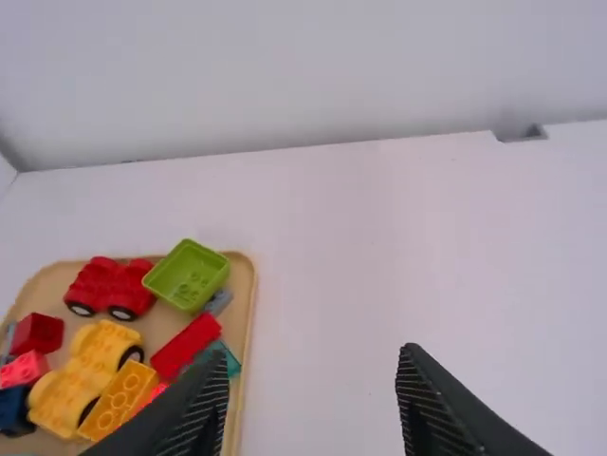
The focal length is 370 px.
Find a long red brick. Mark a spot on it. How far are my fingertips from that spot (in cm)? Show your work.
Where the fingertips would meet: at (313, 366), depth ≈ 9.5 cm
Long red brick: at (187, 347), depth ≈ 32.2 cm
Forward = object depth − fingertip depth = 32.2 − 9.5 = 22.7 cm
Right of the fingertips ≈ -10.9 cm
Down from the fingertips ≈ 6.6 cm
Total distance = √(forward² + right² + down²) = √(22.7² + (-10.9)² + 6.6²) = 26.0 cm
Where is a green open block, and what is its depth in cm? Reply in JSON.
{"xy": [188, 274], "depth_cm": 37.3}
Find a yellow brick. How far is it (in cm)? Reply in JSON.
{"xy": [121, 400], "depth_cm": 30.7}
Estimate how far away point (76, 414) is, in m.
0.301
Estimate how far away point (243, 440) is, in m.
0.299
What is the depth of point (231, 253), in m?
0.410
